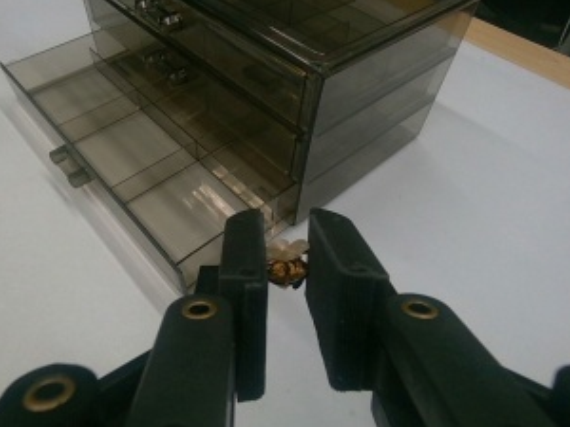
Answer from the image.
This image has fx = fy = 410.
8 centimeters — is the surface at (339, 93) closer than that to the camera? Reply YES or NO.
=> NO
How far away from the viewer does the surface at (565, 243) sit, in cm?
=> 26.8 centimeters
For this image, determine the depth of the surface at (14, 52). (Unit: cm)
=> 34.2 centimeters
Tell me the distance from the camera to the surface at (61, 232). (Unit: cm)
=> 23.1 centimeters
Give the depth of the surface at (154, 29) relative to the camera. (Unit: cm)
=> 24.8 centimeters
